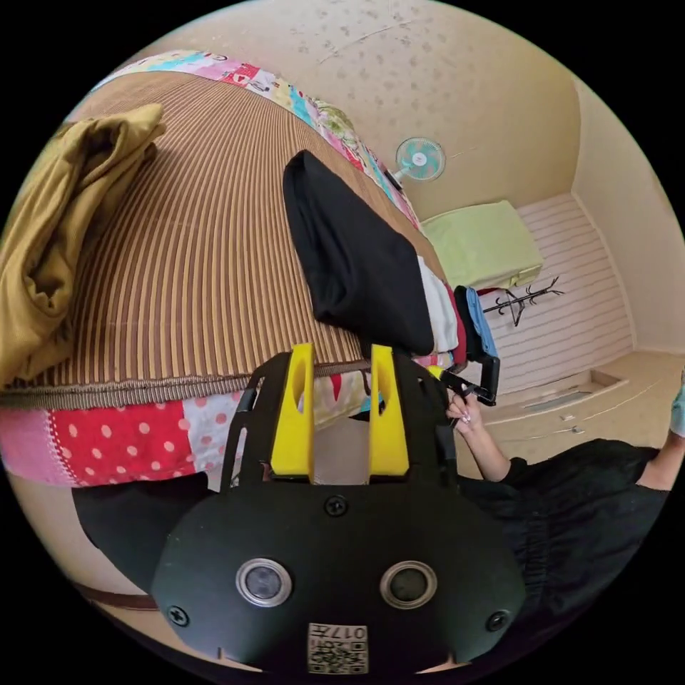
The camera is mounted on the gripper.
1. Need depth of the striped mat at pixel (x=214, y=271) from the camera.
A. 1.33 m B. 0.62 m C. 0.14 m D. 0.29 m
C.
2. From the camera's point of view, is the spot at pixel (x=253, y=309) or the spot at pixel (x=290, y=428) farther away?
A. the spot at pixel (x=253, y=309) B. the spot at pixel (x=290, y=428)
A.
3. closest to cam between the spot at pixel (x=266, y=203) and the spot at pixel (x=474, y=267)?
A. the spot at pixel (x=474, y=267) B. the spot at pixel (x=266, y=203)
B.
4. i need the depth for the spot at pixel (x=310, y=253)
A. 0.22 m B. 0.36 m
A.
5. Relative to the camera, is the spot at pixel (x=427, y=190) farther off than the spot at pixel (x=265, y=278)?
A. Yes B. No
A.
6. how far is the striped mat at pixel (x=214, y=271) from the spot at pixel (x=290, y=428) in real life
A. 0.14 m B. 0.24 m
A.
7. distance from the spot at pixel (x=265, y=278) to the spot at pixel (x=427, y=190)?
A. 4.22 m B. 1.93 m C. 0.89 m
B.
